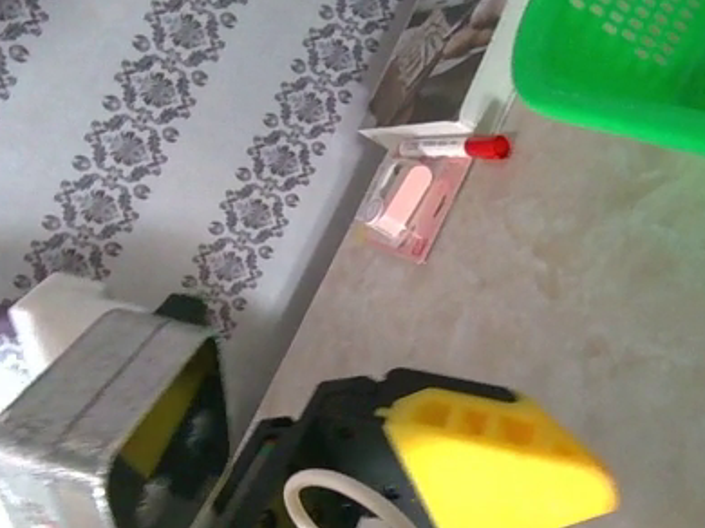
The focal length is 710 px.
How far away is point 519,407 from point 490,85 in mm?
390

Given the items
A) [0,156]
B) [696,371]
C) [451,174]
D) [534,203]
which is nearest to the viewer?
[696,371]

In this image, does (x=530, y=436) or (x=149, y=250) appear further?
(x=149, y=250)

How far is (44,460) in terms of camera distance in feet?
0.382

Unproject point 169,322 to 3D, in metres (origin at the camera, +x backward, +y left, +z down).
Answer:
(-0.145, 0.036, 0.012)

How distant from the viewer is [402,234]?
59.6cm

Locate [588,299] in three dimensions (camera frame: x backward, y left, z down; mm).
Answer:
(-394, -134, 20)

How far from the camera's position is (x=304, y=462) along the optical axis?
0.192m

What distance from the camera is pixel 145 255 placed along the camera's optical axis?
70.3 cm

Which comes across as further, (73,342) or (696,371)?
(696,371)

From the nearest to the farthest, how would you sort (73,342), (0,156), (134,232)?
(73,342) < (0,156) < (134,232)

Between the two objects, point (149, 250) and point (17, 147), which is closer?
point (17, 147)

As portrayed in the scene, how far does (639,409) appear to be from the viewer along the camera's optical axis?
0.333 metres

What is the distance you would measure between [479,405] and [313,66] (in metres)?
0.590

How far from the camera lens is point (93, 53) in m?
0.654

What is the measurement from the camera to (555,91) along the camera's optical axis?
33.9 cm

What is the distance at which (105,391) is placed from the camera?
0.128m

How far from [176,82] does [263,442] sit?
0.545 metres

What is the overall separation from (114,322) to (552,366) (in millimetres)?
303

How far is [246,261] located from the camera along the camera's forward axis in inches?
29.19

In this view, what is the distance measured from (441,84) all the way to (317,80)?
0.650ft

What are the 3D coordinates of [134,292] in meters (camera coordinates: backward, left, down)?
(-0.706, 0.207, 0.028)

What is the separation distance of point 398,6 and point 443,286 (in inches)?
14.31
